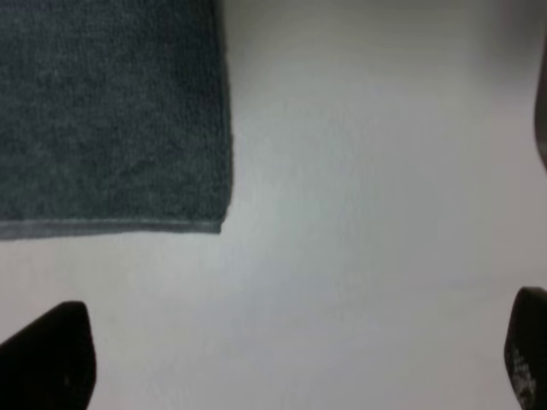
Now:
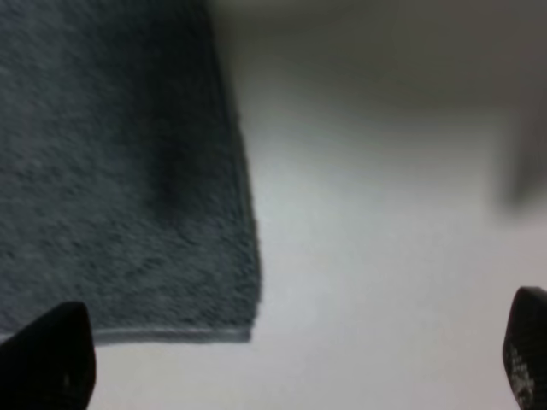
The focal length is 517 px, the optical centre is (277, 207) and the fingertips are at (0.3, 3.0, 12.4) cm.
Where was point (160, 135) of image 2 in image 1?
[161, 57]
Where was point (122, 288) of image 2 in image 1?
[117, 184]
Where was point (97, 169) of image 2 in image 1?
[106, 82]
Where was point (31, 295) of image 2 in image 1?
[36, 187]
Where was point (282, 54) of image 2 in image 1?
out of view
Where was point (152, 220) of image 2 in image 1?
[148, 128]
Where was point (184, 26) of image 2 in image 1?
out of view
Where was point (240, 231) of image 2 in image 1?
[220, 141]
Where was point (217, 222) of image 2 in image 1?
[202, 132]
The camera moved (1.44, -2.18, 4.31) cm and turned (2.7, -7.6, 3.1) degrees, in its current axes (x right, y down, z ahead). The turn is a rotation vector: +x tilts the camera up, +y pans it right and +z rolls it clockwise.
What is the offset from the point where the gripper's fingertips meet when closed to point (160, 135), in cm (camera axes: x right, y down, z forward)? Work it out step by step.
Same point in image 1: (161, 57)
Lens distortion: small
Corrected for the turn = (161, 57) rotated by (-2.7, 7.6, -3.1) degrees = (225, 90)
Shift in x = 225 - 160 = 65 px
Pixels from centre = 225 - 277 = -52 px
Depth = (focal length * move right - pixels from centre * move ahead) / shift = (517 * 1.44 - (-52) * 4.31) / 65 = (744.48 - (-224.12)) / 65 = 968.6 / 65 = 14.9 cm
Right of the camera = (x - centre x) * depth / focal length = (160 - 277) * 14.9 / 517 = -3.4 cm
Down from the camera = (y - centre y) * depth / focal length = (135 - 207) * 14.9 / 517 = -2.1 cm
Offset = (right, down, depth) - fingertips = (-3.4, -2.1, 14.9) - (0.3, 3.0, 12.4) = (-3.7, -5.1, 2.5) cm
Is that point where the fingertips would close? no
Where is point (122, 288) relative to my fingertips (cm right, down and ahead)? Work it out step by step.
Same point in image 1: (117, 184)
Lens distortion: small
Corrected for the turn = (117, 184) rotated by (-2.7, 7.6, -3.1) degrees = (189, 215)
Shift in y = 215 - 288 = -73 px
Pixels from centre = 215 - 207 = 8 px
Depth = (focal length * move down - pixels from centre * move ahead) / shift = (517 * (-2.18) - 8 * 4.31) / (-73) = (-1127.06 - 34.48) / (-73) = -1161.54 / (-73) = 15.9 cm
Right of the camera = (x - centre x) * depth / focal length = (122 - 277) * 15.9 / 517 = -4.8 cm
Down from the camera = (y - centre y) * depth / focal length = (288 - 207) * 15.9 / 517 = 2.5 cm
Offset = (right, down, depth) - fingertips = (-4.8, 2.5, 15.9) - (0.3, 3.0, 12.4) = (-5.1, -0.5, 3.5) cm
Is that point where the fingertips would close? no
